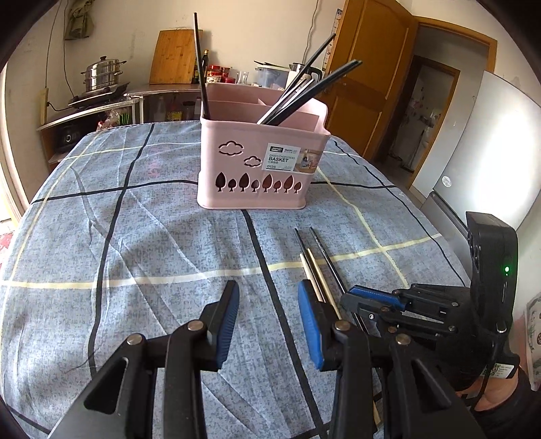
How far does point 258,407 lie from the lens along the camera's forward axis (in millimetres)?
108

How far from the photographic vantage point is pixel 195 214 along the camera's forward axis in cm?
22.3

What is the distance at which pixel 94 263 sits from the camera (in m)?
0.151

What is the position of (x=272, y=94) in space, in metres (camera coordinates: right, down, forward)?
(0.007, -0.189, 0.239)

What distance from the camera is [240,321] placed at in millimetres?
155

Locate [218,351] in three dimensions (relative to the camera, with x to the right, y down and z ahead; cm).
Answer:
(-1.8, 4.5, 6.9)

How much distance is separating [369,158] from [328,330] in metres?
2.052

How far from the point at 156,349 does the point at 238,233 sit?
0.540 feet

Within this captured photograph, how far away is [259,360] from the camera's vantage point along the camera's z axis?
0.135 metres

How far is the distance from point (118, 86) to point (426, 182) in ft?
10.765

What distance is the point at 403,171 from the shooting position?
2.981 m

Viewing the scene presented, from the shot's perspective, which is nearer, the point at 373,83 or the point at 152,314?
the point at 152,314

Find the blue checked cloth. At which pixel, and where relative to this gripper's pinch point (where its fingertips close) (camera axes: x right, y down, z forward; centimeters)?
[152,236], offset (-11.6, -3.0, 5.9)

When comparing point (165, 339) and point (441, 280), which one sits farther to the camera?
point (441, 280)

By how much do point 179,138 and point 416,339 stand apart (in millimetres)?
473

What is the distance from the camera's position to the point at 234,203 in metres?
0.251

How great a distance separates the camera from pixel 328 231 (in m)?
0.255

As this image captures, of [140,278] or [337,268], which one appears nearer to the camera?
[140,278]
